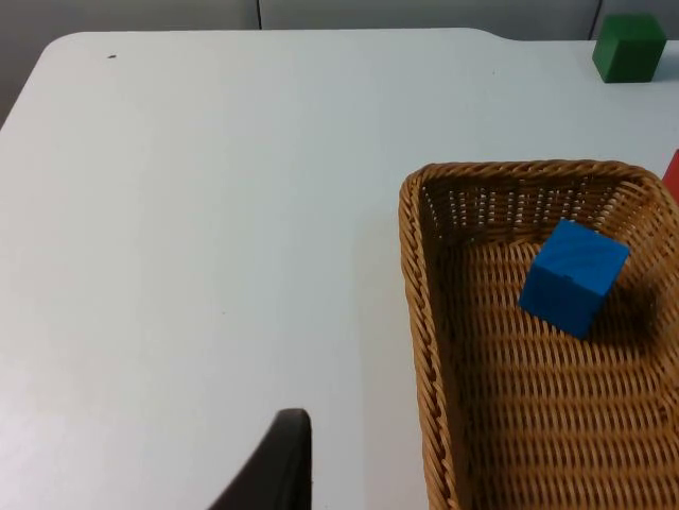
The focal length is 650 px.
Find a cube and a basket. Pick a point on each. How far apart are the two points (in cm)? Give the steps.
Cube: pixel (573, 275), depth ≈ 43.0 cm
Basket: pixel (419, 308), depth ≈ 41.5 cm
Difference across the image ≈ 10.5 cm
Depth difference = 43.0 − 41.5 = 1.5 cm
Total distance = √(difference across the image² + depth difference²) = √(10.5² + 1.5²) = 10.6 cm
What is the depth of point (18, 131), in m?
0.65
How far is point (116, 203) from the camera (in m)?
0.57
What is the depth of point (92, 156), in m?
0.62
